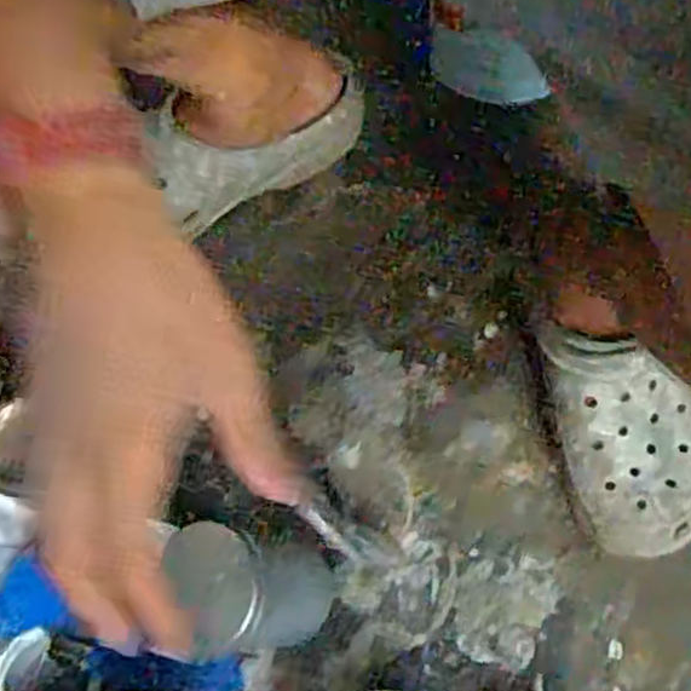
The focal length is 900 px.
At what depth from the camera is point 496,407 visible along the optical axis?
2.295ft

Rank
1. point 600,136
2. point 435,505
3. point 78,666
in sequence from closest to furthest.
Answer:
point 600,136 < point 78,666 < point 435,505

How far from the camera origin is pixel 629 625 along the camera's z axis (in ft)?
2.077

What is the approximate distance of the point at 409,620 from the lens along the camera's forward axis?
652 millimetres

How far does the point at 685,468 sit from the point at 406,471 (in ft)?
0.675

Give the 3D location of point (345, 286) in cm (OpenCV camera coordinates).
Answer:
(0.1, -4.8, 73.8)

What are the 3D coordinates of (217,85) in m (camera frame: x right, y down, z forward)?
(-0.100, -0.205, 0.724)

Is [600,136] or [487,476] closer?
[600,136]

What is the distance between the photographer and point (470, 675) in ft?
2.079

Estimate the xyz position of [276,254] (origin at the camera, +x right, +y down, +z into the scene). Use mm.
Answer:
(-55, -73, 737)

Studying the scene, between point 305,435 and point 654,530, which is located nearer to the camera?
point 654,530

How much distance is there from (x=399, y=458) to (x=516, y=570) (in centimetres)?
12.1

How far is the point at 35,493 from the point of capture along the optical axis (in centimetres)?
63.3

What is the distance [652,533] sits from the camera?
61.6cm

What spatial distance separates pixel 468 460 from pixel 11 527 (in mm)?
331

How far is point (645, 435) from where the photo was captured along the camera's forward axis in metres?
0.628

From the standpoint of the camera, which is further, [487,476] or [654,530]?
[487,476]

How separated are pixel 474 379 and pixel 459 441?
2.02 inches

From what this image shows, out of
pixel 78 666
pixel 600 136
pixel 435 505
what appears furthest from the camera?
pixel 435 505

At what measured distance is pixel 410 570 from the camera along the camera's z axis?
0.664 metres

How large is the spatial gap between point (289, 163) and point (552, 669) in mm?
442

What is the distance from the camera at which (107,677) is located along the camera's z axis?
59.7cm

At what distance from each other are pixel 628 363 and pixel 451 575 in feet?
0.673
